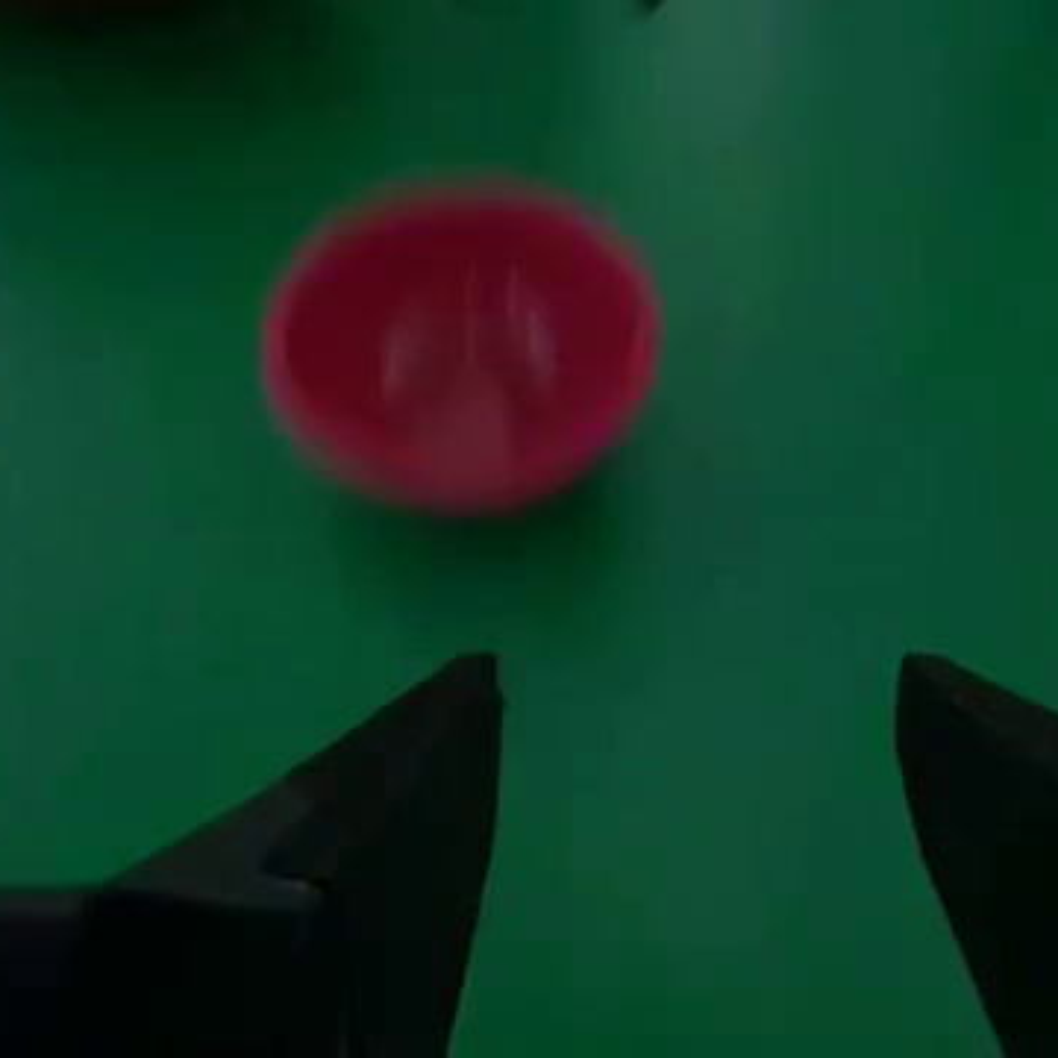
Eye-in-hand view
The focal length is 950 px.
In this picture, how far from the camera is the red bowl?
approx. 340 millimetres
Please check if the red bowl's width goes beyond 300 millimetres.
no
